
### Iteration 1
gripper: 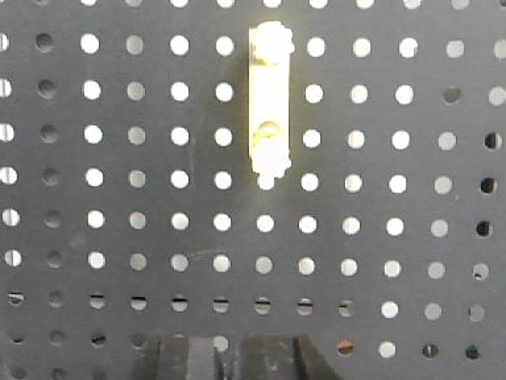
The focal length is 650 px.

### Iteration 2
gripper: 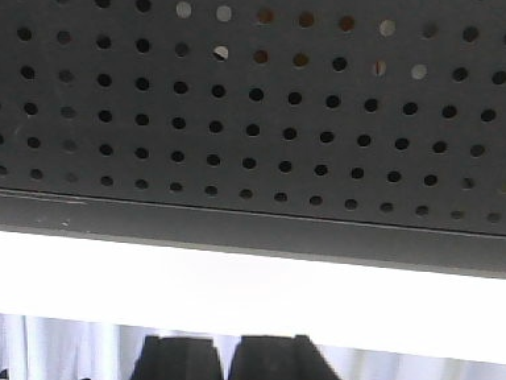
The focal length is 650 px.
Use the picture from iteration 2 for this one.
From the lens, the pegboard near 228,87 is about twenty-seven centimetres away.
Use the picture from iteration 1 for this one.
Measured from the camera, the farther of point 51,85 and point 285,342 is point 51,85.
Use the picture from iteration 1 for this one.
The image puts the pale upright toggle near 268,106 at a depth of twenty-two centimetres.
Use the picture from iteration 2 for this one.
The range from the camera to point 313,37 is twenty-six centimetres.
